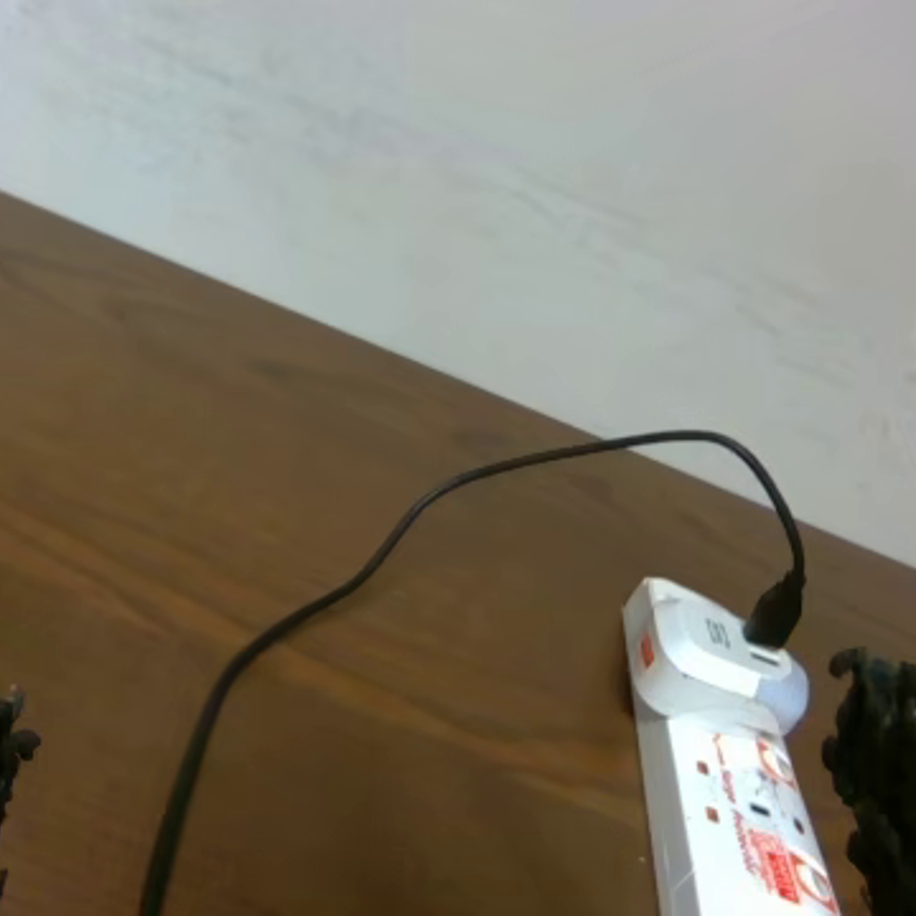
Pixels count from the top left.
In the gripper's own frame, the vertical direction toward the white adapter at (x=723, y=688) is down.
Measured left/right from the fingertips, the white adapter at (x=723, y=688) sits 13.0 centimeters to the right.
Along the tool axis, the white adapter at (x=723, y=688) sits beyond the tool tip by 19.5 centimeters.
